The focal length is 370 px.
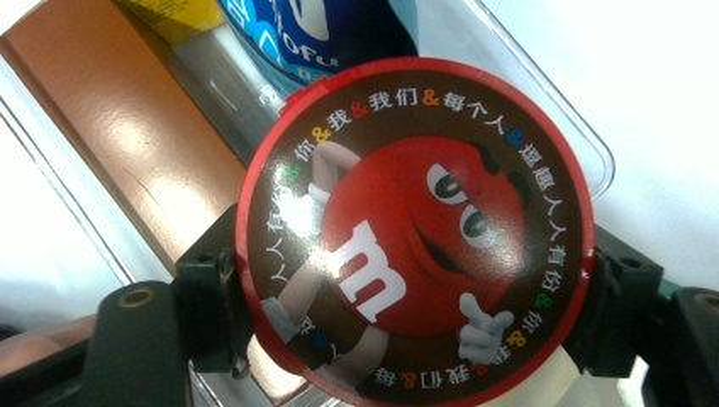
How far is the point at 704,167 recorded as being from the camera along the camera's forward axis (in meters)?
0.198

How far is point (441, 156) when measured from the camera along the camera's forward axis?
0.075m

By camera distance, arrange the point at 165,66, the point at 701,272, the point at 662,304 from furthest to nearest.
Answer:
the point at 701,272, the point at 165,66, the point at 662,304

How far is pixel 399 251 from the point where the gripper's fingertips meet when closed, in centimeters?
3.6

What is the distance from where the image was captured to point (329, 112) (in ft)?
0.240

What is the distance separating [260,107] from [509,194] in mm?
163

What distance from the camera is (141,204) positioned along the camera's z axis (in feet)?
0.461

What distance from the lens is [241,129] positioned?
20.4 cm

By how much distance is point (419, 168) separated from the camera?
7.5 cm

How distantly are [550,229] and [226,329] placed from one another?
68 mm

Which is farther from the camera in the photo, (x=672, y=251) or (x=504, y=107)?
(x=672, y=251)

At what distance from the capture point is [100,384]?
0.047m

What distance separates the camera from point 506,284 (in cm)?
7.6

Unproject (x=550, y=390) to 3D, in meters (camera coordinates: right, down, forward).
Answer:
(0.080, 0.079, 0.153)

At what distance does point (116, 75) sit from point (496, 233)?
6.03 inches

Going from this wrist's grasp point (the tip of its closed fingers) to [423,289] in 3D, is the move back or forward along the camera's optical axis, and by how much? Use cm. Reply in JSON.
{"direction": "back", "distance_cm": 3.6}

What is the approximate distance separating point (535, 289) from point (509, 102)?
0.038 metres

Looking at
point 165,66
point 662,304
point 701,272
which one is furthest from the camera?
point 701,272

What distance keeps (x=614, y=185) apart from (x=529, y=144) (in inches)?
6.43

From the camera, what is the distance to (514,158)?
0.243 ft

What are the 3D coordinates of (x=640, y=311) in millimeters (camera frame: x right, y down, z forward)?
(54, 21, 70)

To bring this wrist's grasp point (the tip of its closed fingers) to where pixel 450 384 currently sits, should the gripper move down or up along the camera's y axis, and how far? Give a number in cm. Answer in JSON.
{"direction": "down", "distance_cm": 3.0}

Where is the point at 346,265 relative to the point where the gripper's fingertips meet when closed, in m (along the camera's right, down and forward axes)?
(-0.011, 0.007, -0.035)

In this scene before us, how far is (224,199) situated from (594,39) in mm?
213

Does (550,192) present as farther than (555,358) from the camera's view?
No

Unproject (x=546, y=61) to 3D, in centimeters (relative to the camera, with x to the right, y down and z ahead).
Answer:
(10.4, -7.8, 20.3)

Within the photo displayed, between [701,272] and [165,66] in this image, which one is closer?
[165,66]
